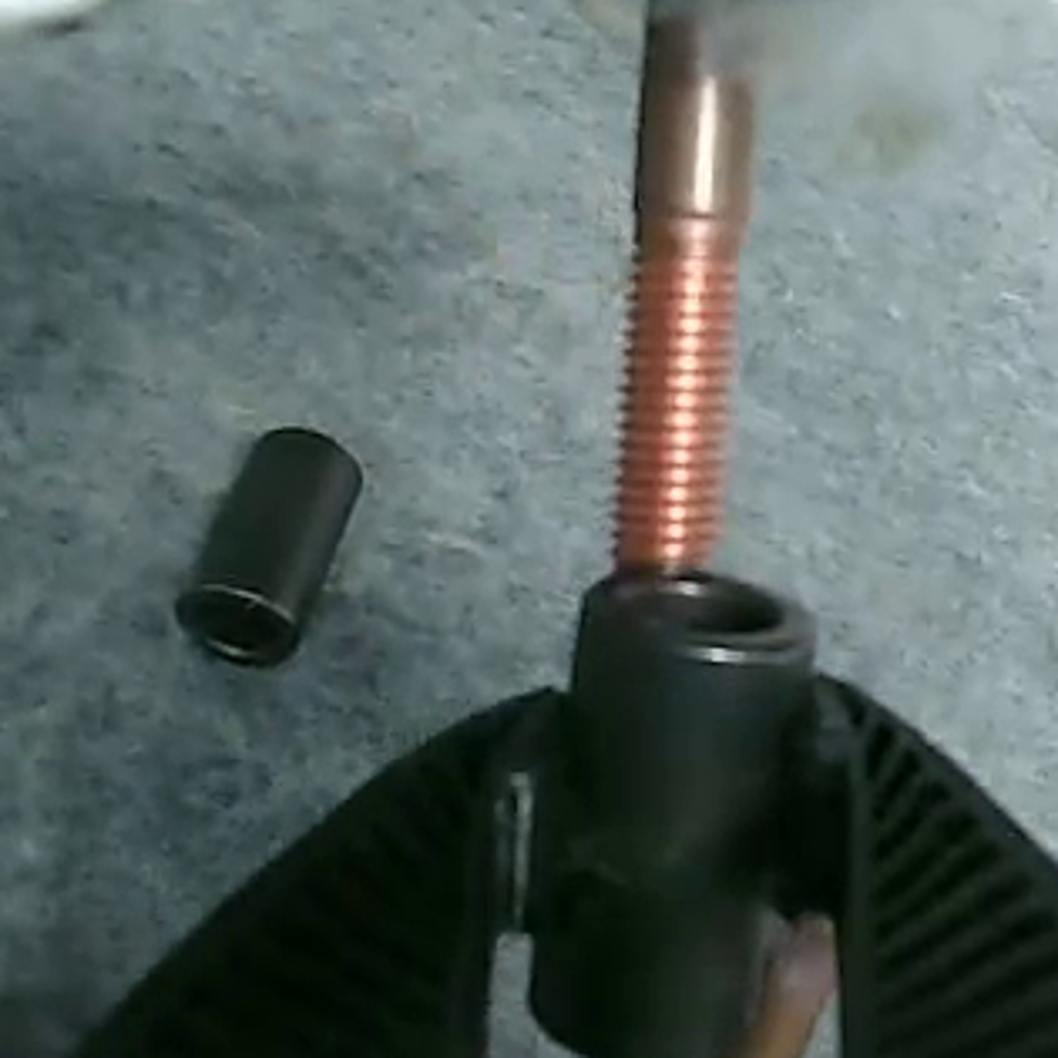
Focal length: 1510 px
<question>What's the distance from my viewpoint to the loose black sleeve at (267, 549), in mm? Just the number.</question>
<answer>213</answer>
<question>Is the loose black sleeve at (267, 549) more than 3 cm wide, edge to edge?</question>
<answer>no</answer>
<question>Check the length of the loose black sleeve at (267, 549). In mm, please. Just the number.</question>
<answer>37</answer>
